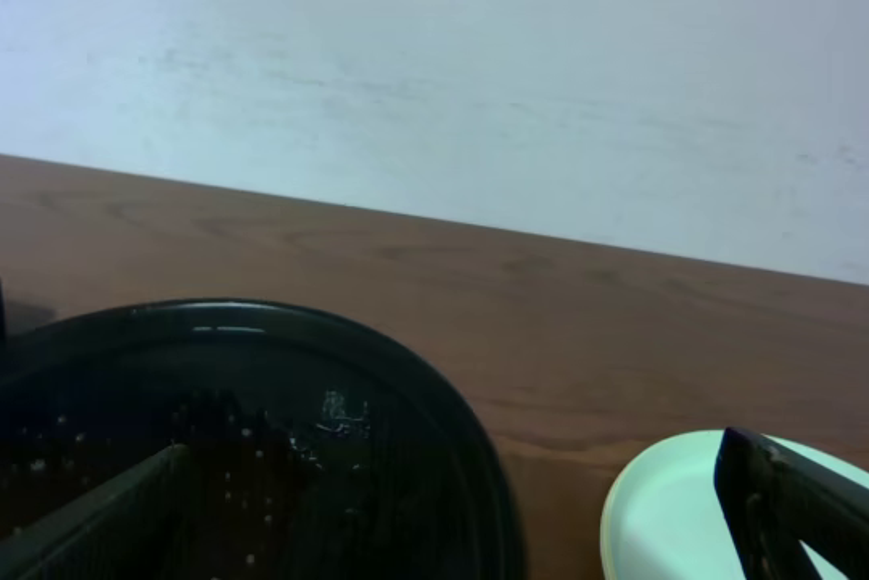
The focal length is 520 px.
* **three-part fingertip move to the pale mint plate near (673, 516):** 13 cm right / 16 cm down / 14 cm forward
* **forward gap from the jaw tips along the approach axis to the black round tray near (432, 435):** 18 cm
